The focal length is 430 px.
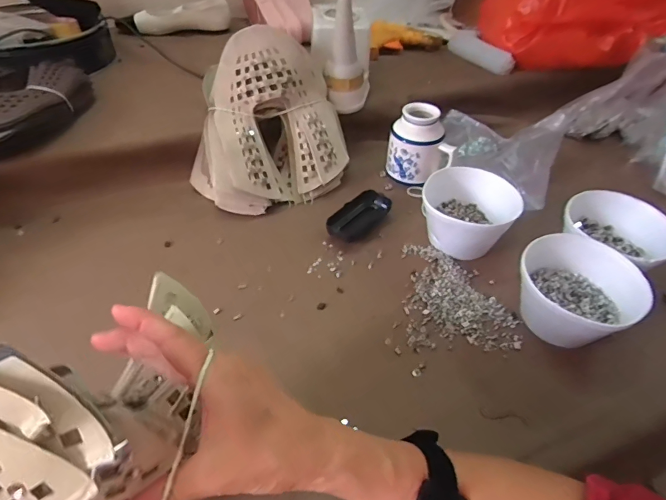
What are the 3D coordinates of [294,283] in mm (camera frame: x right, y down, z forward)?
(-49, 43, 560)

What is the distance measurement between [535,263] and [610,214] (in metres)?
0.145

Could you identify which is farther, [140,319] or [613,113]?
[613,113]

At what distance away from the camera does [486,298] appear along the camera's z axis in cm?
54.3

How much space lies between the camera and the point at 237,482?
255 millimetres

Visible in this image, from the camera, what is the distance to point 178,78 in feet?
2.646

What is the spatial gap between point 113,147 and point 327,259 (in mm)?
382

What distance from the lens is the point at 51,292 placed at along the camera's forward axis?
57.6cm

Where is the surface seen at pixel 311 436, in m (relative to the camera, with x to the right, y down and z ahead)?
(-0.013, 0.117, 0.276)

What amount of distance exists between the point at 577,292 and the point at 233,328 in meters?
0.419

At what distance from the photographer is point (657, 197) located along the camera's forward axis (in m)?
0.740

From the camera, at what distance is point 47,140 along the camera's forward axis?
0.647 metres

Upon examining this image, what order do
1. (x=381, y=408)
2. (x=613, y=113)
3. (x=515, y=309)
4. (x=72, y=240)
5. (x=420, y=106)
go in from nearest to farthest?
1. (x=381, y=408)
2. (x=515, y=309)
3. (x=72, y=240)
4. (x=420, y=106)
5. (x=613, y=113)

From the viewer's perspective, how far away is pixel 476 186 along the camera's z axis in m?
0.624

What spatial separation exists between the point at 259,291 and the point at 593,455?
0.402 meters

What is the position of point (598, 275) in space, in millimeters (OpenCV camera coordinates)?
(319, 31, 516)

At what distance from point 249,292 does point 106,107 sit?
427mm

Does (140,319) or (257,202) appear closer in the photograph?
(140,319)

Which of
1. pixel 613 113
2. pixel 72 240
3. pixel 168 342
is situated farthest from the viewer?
pixel 613 113

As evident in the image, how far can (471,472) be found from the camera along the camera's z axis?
1.001ft

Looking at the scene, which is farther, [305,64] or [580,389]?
[305,64]

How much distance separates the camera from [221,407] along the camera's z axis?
0.257m

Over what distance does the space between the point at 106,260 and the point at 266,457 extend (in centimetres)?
45.8
